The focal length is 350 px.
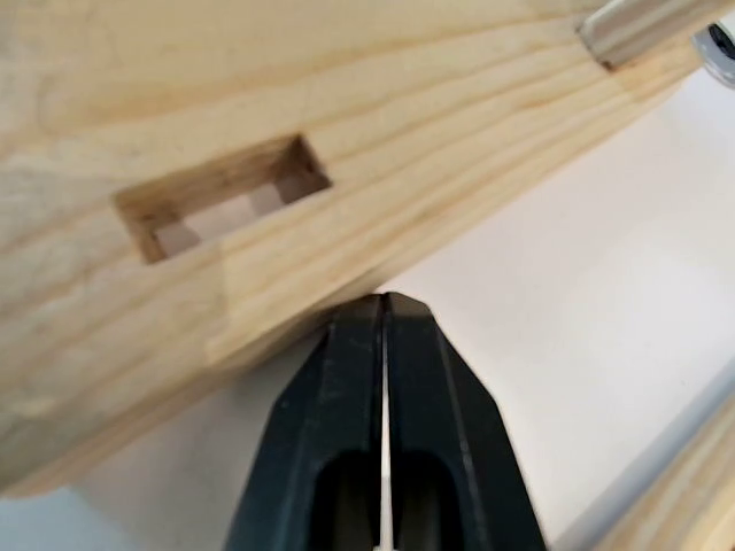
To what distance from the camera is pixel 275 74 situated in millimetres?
74

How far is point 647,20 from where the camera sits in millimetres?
97

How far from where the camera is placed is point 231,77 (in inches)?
2.77

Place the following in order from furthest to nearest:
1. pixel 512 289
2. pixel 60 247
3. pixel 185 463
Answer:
pixel 512 289 > pixel 185 463 > pixel 60 247

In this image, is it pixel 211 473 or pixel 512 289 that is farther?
pixel 512 289

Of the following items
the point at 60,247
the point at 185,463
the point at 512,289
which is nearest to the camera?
the point at 60,247

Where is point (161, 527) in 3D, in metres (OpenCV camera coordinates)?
(-0.046, 0.051, 0.076)

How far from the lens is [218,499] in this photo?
0.080 meters

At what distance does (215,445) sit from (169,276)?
0.146ft

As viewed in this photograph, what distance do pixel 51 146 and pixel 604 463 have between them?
15.7 centimetres

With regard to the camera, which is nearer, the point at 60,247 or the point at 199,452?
the point at 60,247

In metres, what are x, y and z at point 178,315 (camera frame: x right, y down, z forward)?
(-0.033, 0.004, 0.060)

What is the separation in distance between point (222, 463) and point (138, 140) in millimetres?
70

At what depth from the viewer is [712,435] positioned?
0.409ft

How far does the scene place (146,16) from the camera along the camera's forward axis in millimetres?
66

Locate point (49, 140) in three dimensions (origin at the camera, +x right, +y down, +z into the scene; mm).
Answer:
(-54, -25, 58)

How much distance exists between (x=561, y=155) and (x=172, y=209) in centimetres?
10.2

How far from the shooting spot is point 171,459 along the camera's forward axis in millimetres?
79

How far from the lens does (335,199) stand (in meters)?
0.074

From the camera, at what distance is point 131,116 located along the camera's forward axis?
0.063 metres

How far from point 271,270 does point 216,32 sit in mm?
50

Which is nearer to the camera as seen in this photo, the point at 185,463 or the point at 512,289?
the point at 185,463

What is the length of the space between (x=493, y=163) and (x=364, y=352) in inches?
2.32
